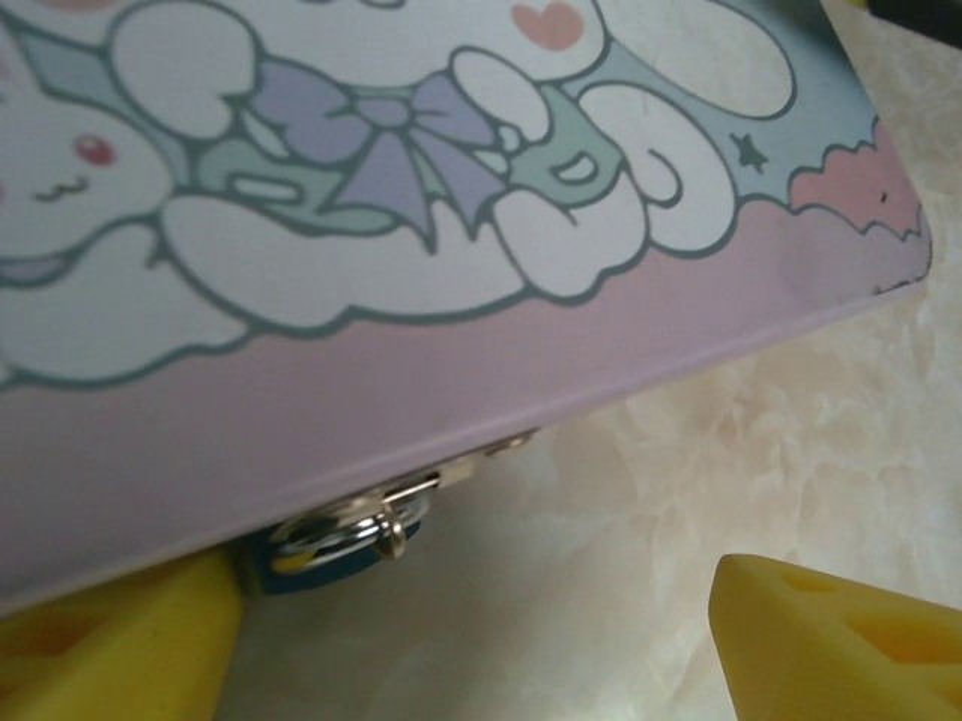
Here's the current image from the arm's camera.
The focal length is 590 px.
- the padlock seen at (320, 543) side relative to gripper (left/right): left
